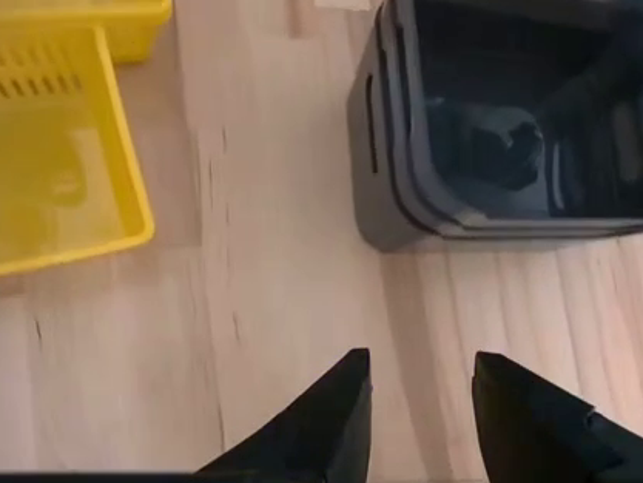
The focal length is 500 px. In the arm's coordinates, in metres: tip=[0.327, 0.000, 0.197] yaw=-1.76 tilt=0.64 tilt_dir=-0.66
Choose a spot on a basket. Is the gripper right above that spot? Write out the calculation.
Basket: pixel (19, 198)
Where the gripper would land: (288, 375)
Offset right in the image ~ -0.151 m
Offset up in the image ~ 0.092 m
Image right, in the arm's axes = (cos(yaw), sin(yaw)) = (cos(-1.76), sin(-1.76)) = (-0.188, -0.982)
Image up, in the arm's axes = (-sin(yaw), cos(yaw)) = (0.982, -0.188)
Move = offset right * image right + offset up * image up = -0.151 * (-0.188, -0.982) + 0.092 * (0.982, -0.188) = (0.119, 0.131) m
Goal = tip + move = (0.327, 0.000) + (0.119, 0.131) = (0.446, 0.131) m
Length of the move = sqrt(0.119**2 + 0.131**2) = 0.177 m
Lined up (within 0.02 m)? 0.177 >= 0.02, so no
